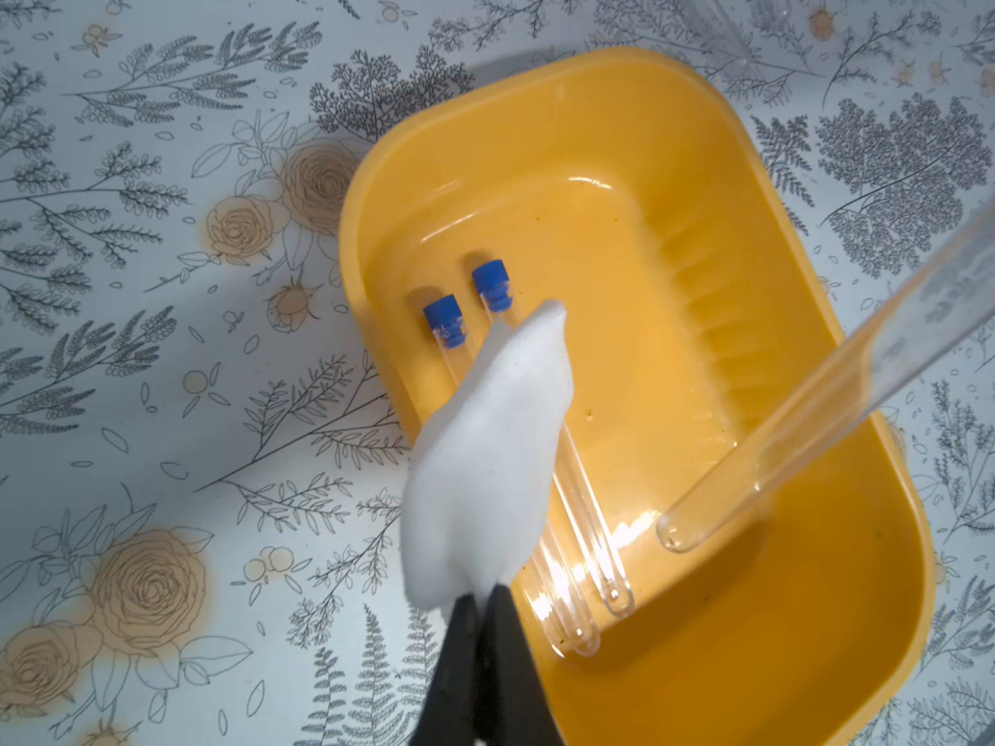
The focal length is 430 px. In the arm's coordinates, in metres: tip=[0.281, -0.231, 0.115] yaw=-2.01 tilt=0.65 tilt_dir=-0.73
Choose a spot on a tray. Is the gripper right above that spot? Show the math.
Tray: at (687, 113)
Spot straight below the gripper: (429, 517)
Error right in the picture: about 0.094 m
Error up in the picture: about 0.152 m
Picture right, in the arm's axes = (cos(yaw), sin(yaw)) = (cos(-2.01), sin(-2.01)) = (-0.425, -0.905)
Picture up, in the arm's axes = (-sin(yaw), cos(yaw)) = (0.905, -0.425)
Move = error right * picture right + error up * picture up = 0.094 * (-0.425, -0.905) + 0.152 * (0.905, -0.425) = (0.098, -0.150) m
Goal = tip + move = (0.281, -0.231) + (0.098, -0.150) = (0.379, -0.381) m
Length of the move = sqrt(0.098^2 + (-0.150)^2) = 0.179 m
Lined up (within 0.02 m)? 0.179 >= 0.02, so no
